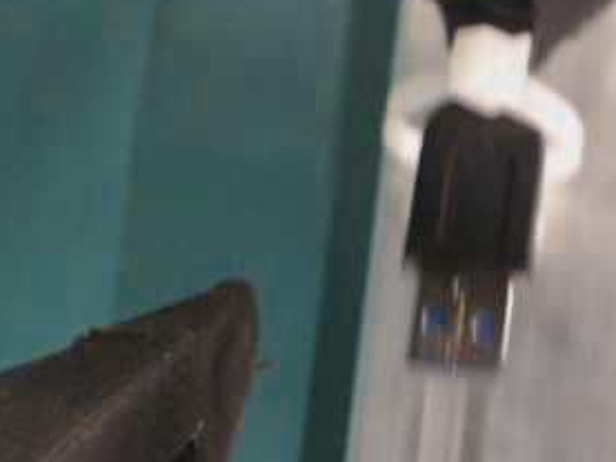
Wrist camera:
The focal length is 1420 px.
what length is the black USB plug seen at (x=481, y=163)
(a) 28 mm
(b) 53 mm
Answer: (a)
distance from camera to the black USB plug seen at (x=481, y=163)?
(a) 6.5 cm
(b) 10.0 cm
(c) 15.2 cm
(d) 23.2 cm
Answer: (c)
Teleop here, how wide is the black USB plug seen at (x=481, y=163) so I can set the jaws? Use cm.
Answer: 1.3 cm
